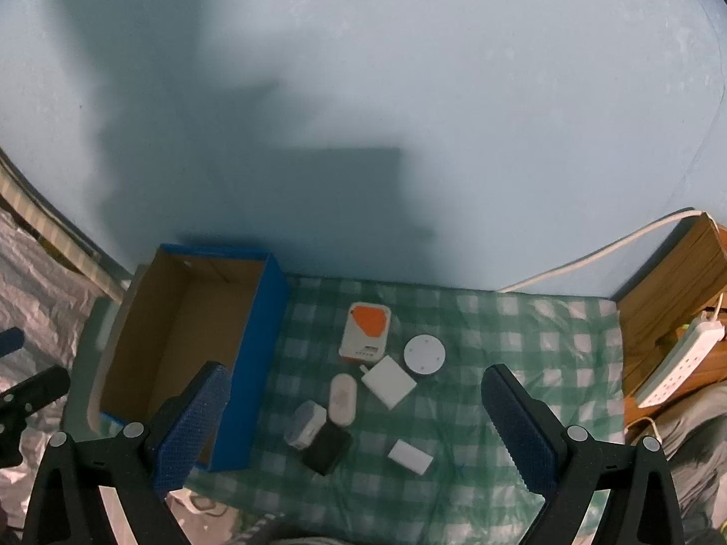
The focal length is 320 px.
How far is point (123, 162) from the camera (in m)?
0.34
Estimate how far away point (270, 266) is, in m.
0.44
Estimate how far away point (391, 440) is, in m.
0.41
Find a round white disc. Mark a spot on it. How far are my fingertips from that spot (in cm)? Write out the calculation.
Where the fingertips would meet: pixel (355, 369), depth: about 12.9 cm
Round white disc: pixel (423, 353), depth: about 43.0 cm
Ahead = object depth - fingertip depth = 43.0 - 12.9 = 30.1 cm
Right of the fingertips: about 10.0 cm
Down from the fingertips: about 6.2 cm
Straight-line distance = sqrt(ahead^2 + right^2 + down^2) = sqrt(30.1^2 + 10.0^2 + 6.2^2) = 32.3 cm
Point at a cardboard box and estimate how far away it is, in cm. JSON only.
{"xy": [201, 305], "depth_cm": 52.9}
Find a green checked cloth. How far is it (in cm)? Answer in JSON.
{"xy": [563, 346], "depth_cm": 43.3}
